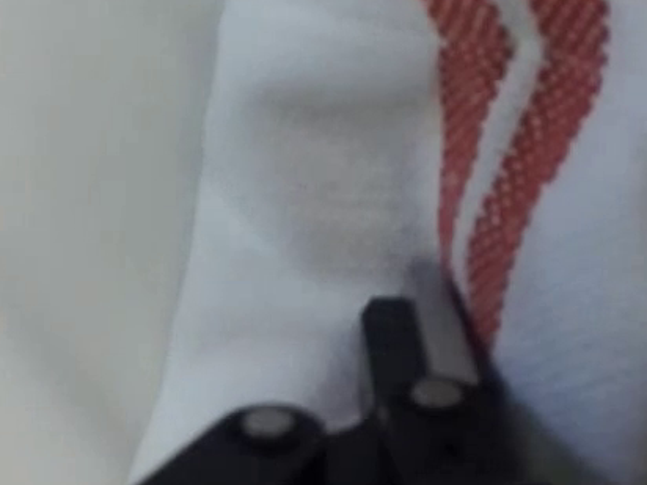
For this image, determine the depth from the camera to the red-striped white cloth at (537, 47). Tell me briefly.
Roughly 14.0 centimeters from the viewpoint.
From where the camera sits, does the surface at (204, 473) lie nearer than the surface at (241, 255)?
yes
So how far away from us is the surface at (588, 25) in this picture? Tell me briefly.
Close to 13.6 centimeters.
